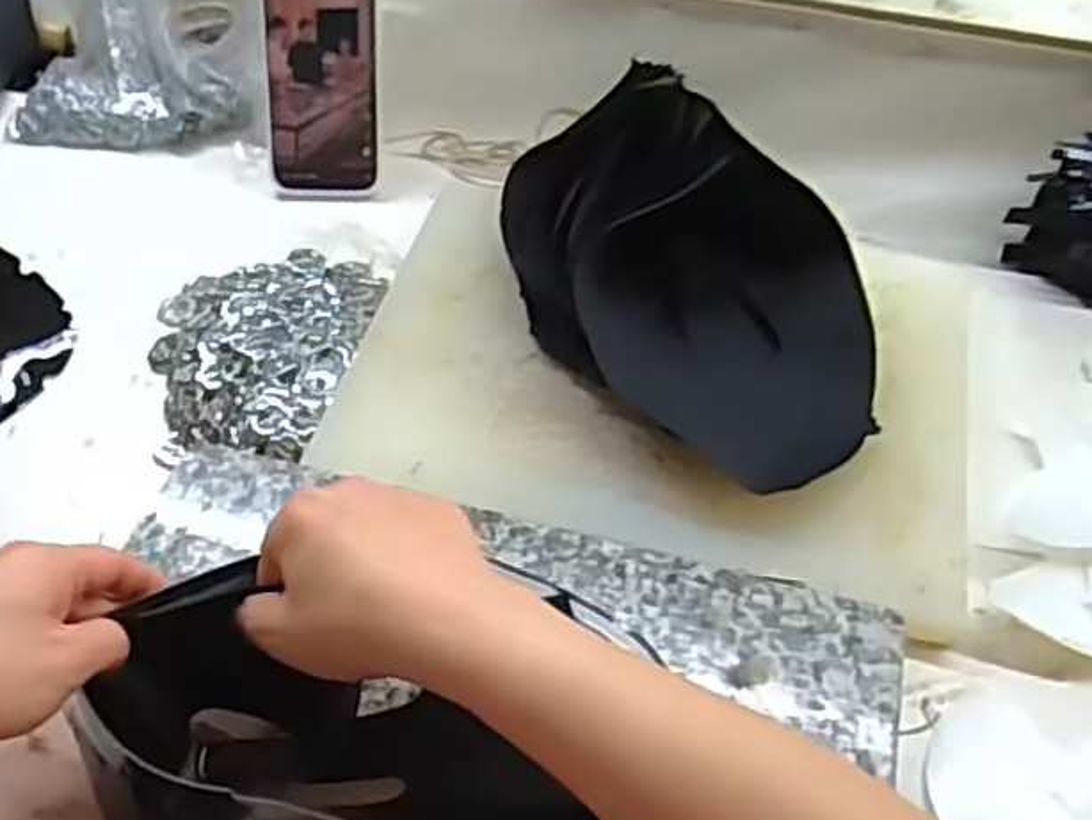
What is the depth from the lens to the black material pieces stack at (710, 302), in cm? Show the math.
Edge pixels: (530, 147), (868, 438)
Actual size across the line of sight ≈ 25.3 cm
Apparent size = √((868 − 530)² + (438 − 147)²) = 446 px
Focal length ≈ 1050 px
Depth = focal length × actual size ÷ apparent size = 1050 × 25.3 ÷ 446 = 59.6 cm
